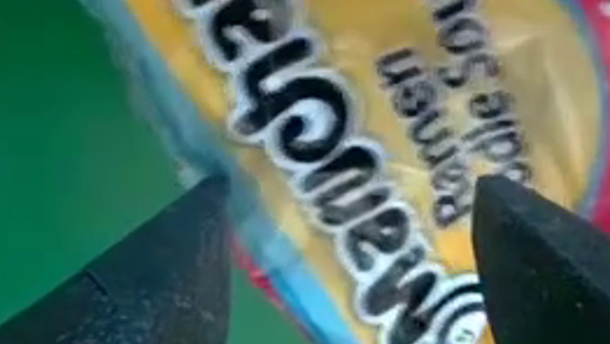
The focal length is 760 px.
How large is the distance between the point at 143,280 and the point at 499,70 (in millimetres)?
60

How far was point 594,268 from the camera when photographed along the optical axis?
7.7cm

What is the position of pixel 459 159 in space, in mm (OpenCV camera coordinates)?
(24, -2, 117)

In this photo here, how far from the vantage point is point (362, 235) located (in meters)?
0.119

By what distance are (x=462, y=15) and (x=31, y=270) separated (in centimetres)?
8.6

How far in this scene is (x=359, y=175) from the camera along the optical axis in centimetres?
11.3

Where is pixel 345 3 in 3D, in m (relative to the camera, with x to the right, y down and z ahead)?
(0.005, -0.022, 0.096)

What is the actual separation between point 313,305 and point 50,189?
1.89 inches

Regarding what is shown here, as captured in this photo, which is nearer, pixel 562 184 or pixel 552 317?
pixel 552 317

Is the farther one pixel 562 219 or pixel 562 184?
pixel 562 184

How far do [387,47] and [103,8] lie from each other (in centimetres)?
3.7

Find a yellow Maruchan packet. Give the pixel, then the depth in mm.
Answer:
[494, 73], 107 mm

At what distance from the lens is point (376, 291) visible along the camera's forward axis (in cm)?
12.6

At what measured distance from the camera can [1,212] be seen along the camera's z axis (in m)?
0.127

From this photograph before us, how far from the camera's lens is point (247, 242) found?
114mm

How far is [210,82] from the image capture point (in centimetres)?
9.7

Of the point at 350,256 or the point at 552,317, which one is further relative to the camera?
the point at 350,256

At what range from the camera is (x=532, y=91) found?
110mm
